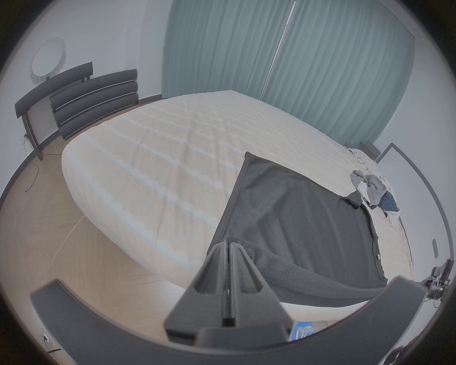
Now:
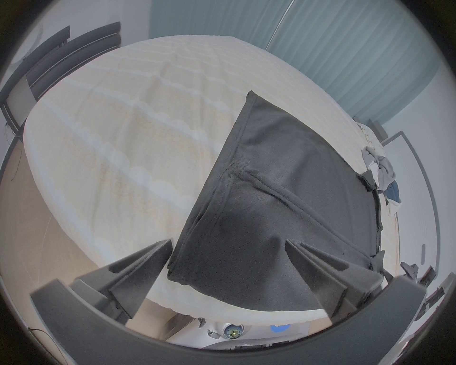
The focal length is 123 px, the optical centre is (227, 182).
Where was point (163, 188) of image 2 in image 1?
[201, 213]
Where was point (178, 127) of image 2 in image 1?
[205, 180]
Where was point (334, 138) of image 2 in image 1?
[318, 171]
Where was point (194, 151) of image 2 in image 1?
[216, 194]
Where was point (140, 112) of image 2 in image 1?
[181, 170]
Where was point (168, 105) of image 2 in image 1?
[198, 165]
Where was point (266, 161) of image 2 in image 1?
[257, 197]
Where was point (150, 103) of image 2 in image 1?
[186, 163]
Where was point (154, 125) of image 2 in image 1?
[191, 178]
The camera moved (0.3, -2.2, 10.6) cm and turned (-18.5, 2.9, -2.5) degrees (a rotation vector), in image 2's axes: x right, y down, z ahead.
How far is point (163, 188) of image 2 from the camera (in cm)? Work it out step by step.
Same point in image 1: (201, 213)
Lens distortion: too large to triangulate
Estimated depth ~ 10.7 cm
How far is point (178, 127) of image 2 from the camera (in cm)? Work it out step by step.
Same point in image 1: (205, 180)
Lens distortion: too large to triangulate
Estimated depth ~ 13.7 cm
